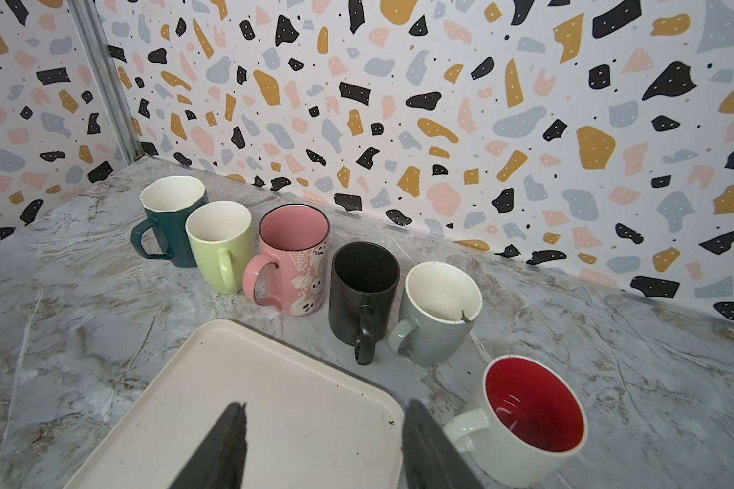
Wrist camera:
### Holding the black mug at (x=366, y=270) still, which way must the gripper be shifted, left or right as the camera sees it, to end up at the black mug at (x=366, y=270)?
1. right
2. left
1

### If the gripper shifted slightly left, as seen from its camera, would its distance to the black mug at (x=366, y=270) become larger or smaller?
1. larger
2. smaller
1

